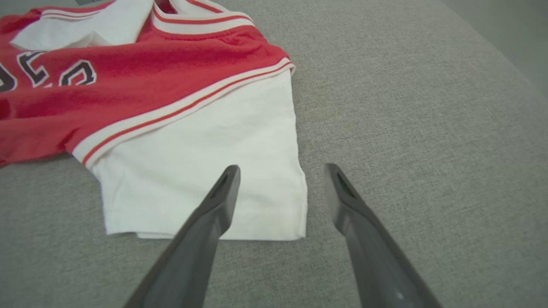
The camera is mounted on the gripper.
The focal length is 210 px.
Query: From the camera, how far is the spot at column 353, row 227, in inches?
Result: Depth: 2.9 inches.
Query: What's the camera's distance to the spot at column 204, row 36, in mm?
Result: Its depth is about 178 millimetres.
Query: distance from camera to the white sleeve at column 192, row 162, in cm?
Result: Roughly 13.5 centimetres from the viewpoint.
